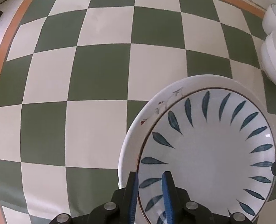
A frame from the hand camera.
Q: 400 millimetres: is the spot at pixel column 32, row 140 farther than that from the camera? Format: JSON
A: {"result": false}
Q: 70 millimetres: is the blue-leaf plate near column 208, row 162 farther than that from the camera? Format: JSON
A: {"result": true}
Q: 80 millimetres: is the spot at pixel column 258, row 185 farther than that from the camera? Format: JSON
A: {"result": true}
